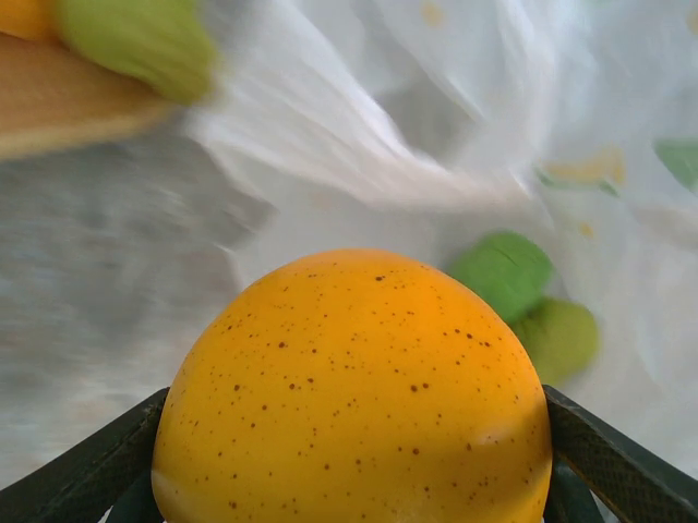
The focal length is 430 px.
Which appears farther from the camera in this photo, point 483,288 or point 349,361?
point 483,288

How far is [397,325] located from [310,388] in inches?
0.71

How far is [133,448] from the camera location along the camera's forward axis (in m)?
0.068

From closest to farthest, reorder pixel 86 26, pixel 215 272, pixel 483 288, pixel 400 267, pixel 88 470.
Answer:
pixel 88 470 → pixel 400 267 → pixel 86 26 → pixel 215 272 → pixel 483 288

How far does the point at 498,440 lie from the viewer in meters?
0.065

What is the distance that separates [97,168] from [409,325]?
23.1cm

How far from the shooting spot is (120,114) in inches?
8.97

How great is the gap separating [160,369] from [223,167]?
0.132 meters

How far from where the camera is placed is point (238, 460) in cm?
6.1

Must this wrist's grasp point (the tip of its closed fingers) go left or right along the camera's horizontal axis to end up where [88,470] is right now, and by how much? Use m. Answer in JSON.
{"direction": "left", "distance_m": 0.038}

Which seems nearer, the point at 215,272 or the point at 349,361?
the point at 349,361

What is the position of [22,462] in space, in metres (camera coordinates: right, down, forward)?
(-0.138, 0.085, 0.180)

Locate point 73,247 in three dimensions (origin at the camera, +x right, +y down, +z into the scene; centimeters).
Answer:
(-14.1, -0.8, 21.7)

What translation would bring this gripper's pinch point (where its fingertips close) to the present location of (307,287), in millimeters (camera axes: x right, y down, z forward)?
(-9, -28, -15)

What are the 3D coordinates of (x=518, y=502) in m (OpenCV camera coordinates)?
(0.026, 0.036, 0.064)

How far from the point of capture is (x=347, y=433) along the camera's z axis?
6.1cm

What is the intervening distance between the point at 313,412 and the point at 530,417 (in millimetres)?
39

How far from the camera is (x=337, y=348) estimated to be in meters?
0.069

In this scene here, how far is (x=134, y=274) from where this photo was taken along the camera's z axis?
22.8cm

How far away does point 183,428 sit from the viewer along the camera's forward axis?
0.073 m

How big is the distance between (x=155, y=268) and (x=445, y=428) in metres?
0.211

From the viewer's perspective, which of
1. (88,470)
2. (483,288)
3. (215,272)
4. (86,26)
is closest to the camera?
(88,470)

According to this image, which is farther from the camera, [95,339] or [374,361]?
[95,339]

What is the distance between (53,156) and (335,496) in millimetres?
247

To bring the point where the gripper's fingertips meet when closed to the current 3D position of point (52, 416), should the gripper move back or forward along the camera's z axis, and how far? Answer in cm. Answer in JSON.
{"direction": "forward", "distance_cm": 9.5}

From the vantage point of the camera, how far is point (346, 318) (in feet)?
0.240

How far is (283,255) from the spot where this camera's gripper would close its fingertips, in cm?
19.2
